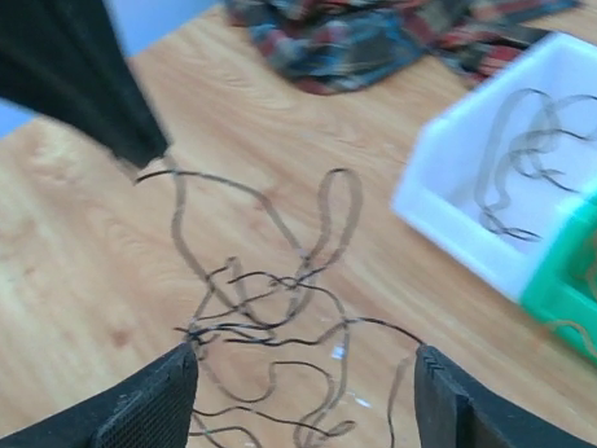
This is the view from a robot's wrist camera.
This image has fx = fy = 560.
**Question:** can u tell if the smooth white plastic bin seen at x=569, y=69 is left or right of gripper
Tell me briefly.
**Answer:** Right, no doubt.

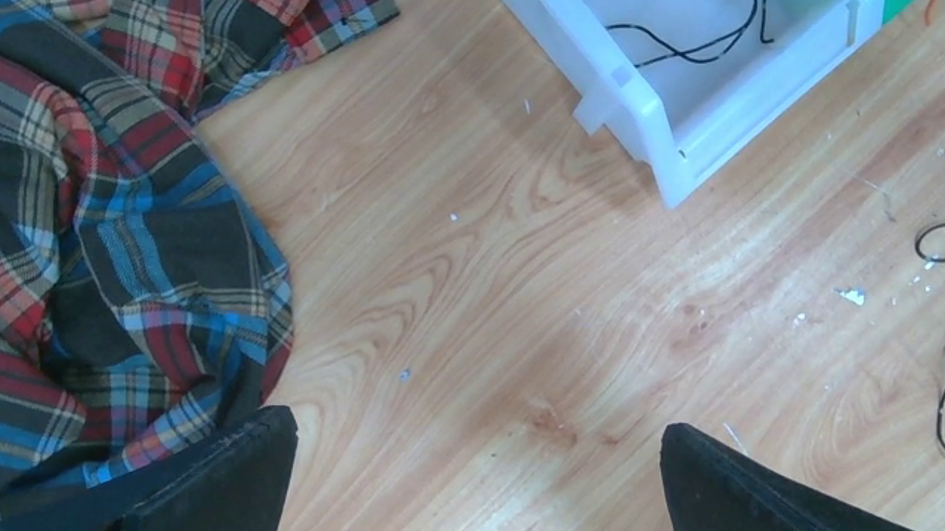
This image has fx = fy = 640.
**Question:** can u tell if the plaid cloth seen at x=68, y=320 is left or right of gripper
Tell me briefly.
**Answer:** Left, no doubt.

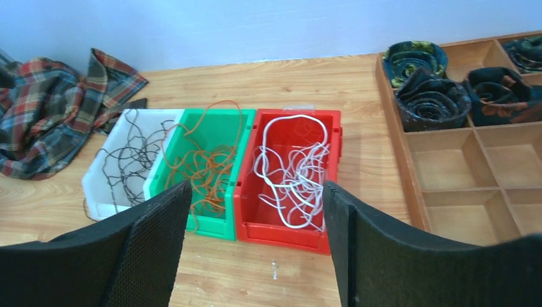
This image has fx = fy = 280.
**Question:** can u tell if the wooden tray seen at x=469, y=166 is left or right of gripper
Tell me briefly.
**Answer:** Right, no doubt.

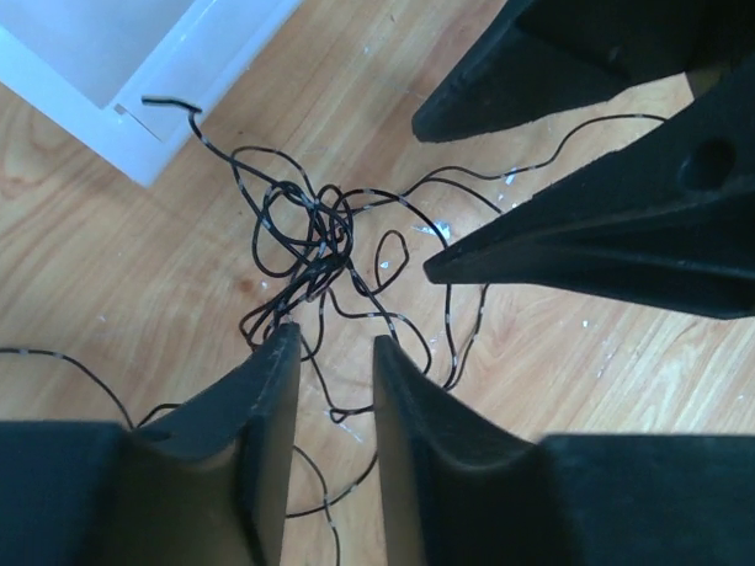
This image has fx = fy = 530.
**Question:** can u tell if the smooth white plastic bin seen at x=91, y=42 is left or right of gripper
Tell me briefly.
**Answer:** Left, no doubt.

